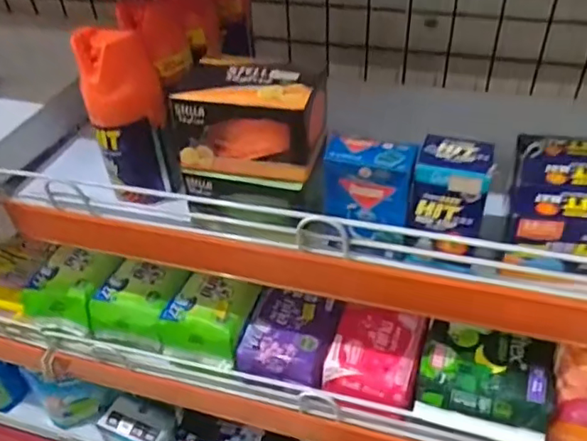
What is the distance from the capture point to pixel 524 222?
38.7 cm

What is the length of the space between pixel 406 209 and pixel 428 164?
0.041 metres

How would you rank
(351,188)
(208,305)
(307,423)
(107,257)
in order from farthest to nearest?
(307,423)
(107,257)
(208,305)
(351,188)

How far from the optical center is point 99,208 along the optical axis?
49.4 centimetres

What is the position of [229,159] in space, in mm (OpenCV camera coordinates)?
(-49, -47, 424)

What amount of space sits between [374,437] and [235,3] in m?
0.552

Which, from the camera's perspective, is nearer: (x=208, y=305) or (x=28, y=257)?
(x=208, y=305)

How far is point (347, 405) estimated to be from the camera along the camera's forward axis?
1.764ft

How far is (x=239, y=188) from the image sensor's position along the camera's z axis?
17.87 inches

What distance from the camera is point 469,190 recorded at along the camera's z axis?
37.8 centimetres

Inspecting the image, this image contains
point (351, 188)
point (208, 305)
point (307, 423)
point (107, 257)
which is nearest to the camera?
point (351, 188)

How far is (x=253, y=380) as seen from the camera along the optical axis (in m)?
0.557

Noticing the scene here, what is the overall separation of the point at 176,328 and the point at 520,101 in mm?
496

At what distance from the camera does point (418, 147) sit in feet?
1.304

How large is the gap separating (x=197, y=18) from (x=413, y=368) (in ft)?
1.298

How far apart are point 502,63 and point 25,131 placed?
52.5 centimetres

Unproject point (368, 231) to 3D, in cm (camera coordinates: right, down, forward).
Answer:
(5.8, 0.9, 43.1)

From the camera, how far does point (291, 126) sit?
1.302 ft

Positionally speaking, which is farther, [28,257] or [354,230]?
[28,257]

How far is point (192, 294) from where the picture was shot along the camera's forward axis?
0.580 m

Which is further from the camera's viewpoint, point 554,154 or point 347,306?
point 347,306

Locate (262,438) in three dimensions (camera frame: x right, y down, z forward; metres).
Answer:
(-0.039, 0.278, 0.707)

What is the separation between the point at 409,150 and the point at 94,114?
0.821ft
